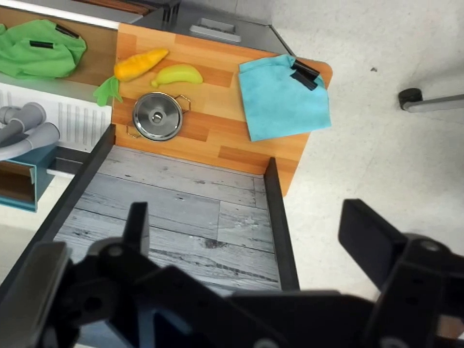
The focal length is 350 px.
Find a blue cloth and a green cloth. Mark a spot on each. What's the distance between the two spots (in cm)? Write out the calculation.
Blue cloth: at (285, 109), depth ~ 66.1 cm
Green cloth: at (23, 61), depth ~ 74.6 cm
Difference across the image ~ 53.9 cm
Depth difference = 74.6 - 66.1 = 8.5 cm
Total distance = sqrt(difference across the image**2 + depth difference**2) = sqrt(53.9**2 + 8.5**2) = 54.6 cm
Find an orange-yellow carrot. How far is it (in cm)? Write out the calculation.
Pixel: (131, 68)
Edges: (115, 75), (168, 51)
Size in the image = sqrt((168 - 115)**2 + (75 - 51)**2) = 58 px
True size ~ 10.9 cm
Distance = focal length * true size / size in the image = 350 * 10.9 / 58 = 65.8 cm
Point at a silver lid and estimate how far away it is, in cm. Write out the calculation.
Pixel: (157, 111)
Edges: (134, 105), (180, 128)
Size in the image = sqrt((180 - 134)**2 + (128 - 105)**2) = 51 px
True size ~ 9.9 cm
Distance = focal length * true size / size in the image = 350 * 9.9 / 51 = 67.9 cm
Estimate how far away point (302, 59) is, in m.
0.62
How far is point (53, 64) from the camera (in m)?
0.74
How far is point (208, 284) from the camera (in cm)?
47.1
